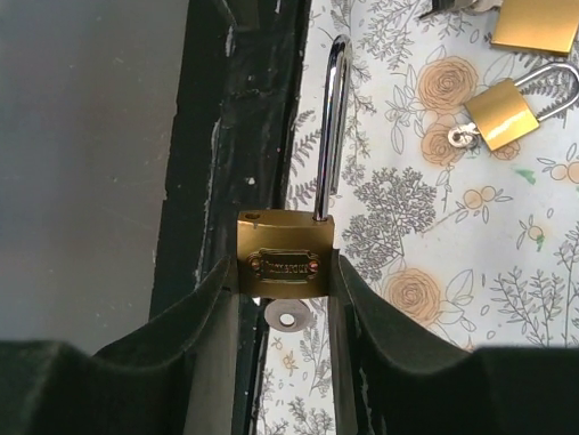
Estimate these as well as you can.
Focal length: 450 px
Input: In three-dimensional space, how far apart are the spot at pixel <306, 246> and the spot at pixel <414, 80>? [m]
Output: 0.222 m
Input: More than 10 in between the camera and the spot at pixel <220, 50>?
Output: yes
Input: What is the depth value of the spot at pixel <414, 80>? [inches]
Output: 12.3 in
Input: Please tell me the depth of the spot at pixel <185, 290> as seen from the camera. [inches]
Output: 15.9 in
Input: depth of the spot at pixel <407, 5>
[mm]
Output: 318 mm
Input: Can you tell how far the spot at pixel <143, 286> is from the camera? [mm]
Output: 432 mm
